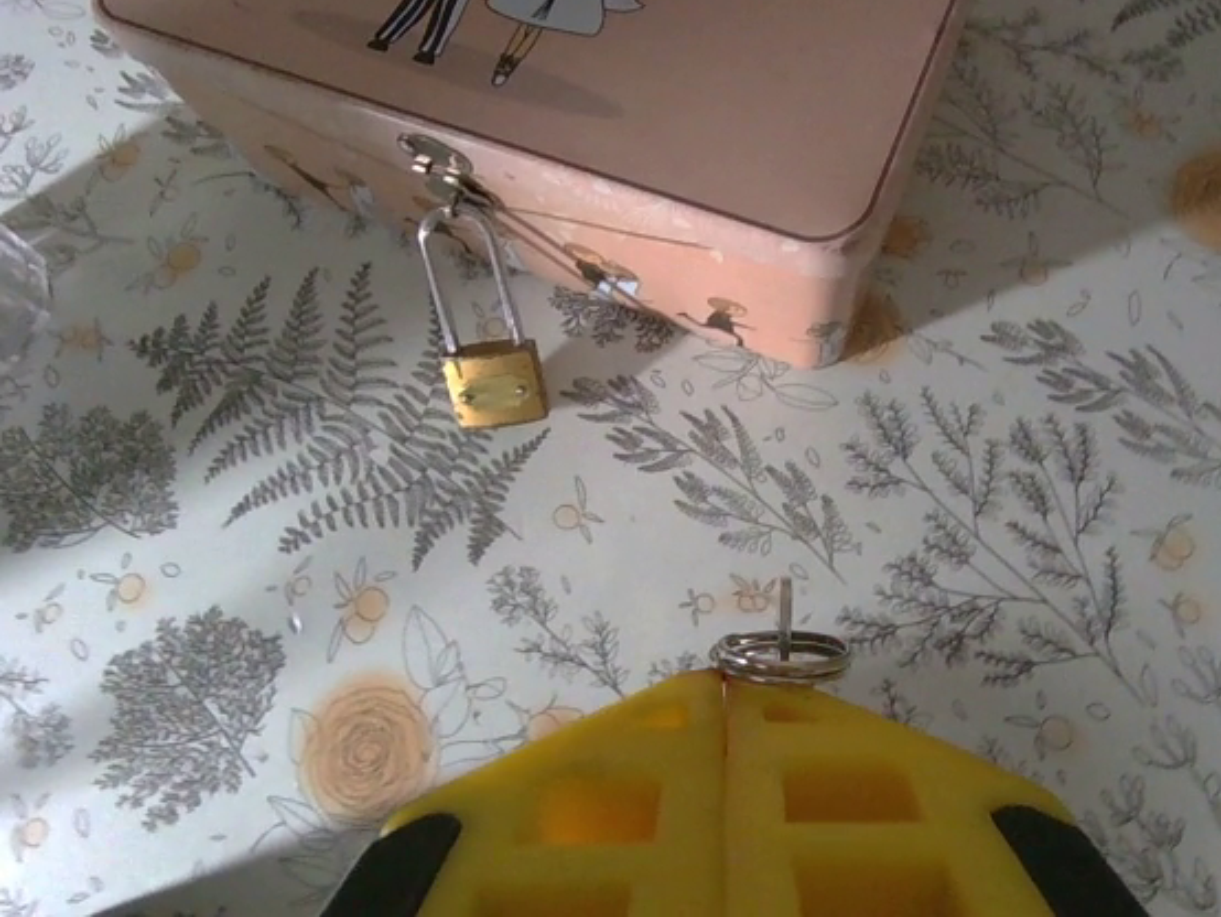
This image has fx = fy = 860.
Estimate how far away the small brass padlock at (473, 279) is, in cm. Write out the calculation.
Real size ≈ 7.5 cm
Edge pixels: (454, 189), (504, 424)
Size in pixels = √((504 - 454)² + (424 - 189)²) = 240 px
Depth = focal length × real size / size in pixels = 860 × 7.5 / 240 = 26.9 cm
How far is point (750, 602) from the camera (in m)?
0.265
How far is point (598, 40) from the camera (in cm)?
23.6
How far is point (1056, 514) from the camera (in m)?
0.269
